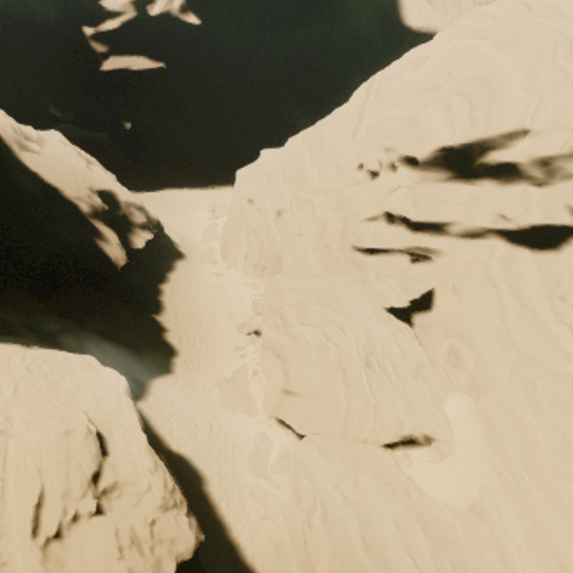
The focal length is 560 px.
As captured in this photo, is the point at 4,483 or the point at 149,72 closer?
the point at 4,483

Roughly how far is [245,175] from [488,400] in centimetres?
2771

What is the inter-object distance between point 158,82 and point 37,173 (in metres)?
35.8

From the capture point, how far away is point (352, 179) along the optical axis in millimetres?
42103

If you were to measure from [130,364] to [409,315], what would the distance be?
17811mm

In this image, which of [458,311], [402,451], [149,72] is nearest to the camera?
[402,451]

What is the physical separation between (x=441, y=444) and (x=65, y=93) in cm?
5059

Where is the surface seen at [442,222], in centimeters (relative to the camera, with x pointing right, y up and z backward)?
(948, 397, -3622)

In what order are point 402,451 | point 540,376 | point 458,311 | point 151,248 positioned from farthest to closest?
point 151,248 > point 458,311 > point 540,376 > point 402,451

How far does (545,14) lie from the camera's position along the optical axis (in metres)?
36.7

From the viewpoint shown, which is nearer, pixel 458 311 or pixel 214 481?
pixel 214 481

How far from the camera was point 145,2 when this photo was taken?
197ft

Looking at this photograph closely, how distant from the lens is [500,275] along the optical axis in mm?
35417

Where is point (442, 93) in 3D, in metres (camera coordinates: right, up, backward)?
(9.26, 11.76, -35.43)

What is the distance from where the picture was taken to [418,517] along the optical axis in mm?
25930

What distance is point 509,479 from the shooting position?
28.0 m

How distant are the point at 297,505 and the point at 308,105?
198 ft

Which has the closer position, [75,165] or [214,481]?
[214,481]

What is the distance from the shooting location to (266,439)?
98.7 ft

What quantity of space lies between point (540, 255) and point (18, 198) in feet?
102

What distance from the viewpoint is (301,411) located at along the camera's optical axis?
2965 centimetres

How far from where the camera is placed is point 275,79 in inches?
2847

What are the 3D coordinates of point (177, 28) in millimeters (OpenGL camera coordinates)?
(-12688, 29265, -62537)
